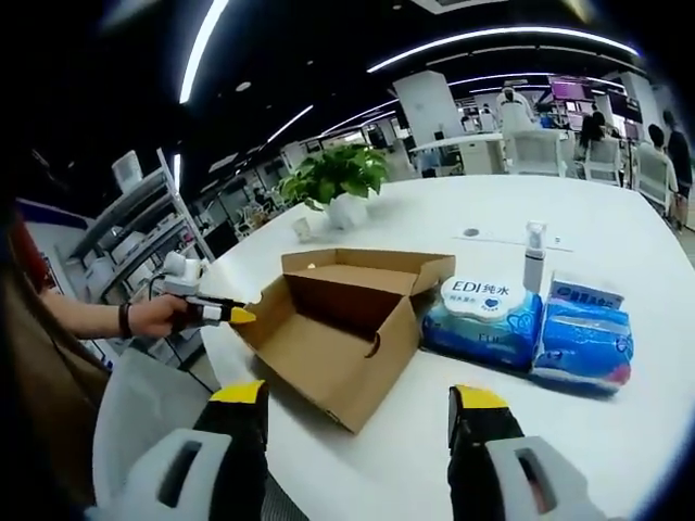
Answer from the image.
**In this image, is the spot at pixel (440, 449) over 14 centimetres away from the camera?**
yes

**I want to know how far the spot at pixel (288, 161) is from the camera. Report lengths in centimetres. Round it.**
536 centimetres

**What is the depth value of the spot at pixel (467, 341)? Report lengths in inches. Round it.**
9 inches

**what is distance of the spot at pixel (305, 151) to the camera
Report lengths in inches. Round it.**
213 inches

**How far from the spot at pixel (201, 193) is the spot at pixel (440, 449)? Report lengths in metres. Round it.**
6.59 metres

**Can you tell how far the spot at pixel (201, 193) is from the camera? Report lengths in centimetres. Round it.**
467 centimetres

